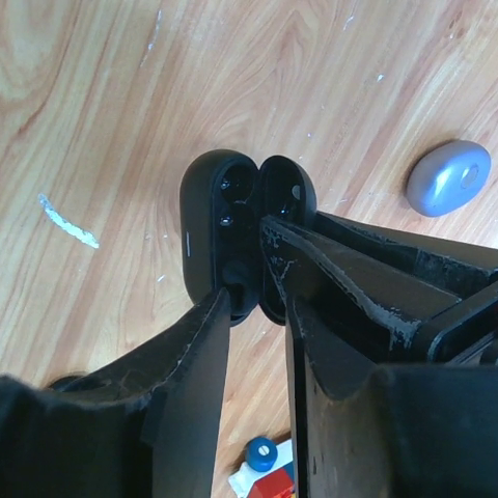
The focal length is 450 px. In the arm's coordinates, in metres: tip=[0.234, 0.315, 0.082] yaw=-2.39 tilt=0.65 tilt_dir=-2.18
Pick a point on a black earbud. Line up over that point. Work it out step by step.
Black earbud: at (238, 279)
Spot straight below the gripper: (225, 267)
Gap right in the image ≈ 0.003 m
Gap up in the image ≈ -0.006 m
Image right, in the arm's axes = (cos(yaw), sin(yaw)) = (cos(-2.39), sin(-2.39)) = (-0.731, -0.683)
Image up, in the arm's axes = (-sin(yaw), cos(yaw)) = (0.683, -0.731)
Move = gap right × image right + gap up × image up = 0.003 × (-0.731, -0.683) + (-0.006) × (0.683, -0.731) = (-0.006, 0.002) m
Target = tip + move = (0.234, 0.315) + (-0.006, 0.002) = (0.228, 0.317) m
Distance to move = √((-0.006)² + 0.002²) = 0.006 m
Lined up before moving (within 0.02 m)? 0.006 < 0.02, so yes
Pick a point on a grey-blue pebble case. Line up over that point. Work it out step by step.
Grey-blue pebble case: at (448, 178)
Spot straight below the gripper: (225, 267)
Gap right in the image ≈ 0.169 m
Gap up in the image ≈ -0.043 m, ignoring height (the point only appears above the landing spot because of the viewpoint)
Image right, in the arm's axes = (cos(yaw), sin(yaw)) = (cos(-2.39), sin(-2.39)) = (-0.731, -0.683)
Image up, in the arm's axes = (-sin(yaw), cos(yaw)) = (0.683, -0.731)
Move = gap right × image right + gap up × image up = 0.169 × (-0.731, -0.683) + (-0.043) × (0.683, -0.731) = (-0.153, -0.084) m
Target = tip + move = (0.234, 0.315) + (-0.153, -0.084) = (0.081, 0.231) m
Distance to move = √((-0.153)² + (-0.084)²) = 0.175 m
Lined up before moving (within 0.02 m)? 0.175 ≥ 0.02, so no
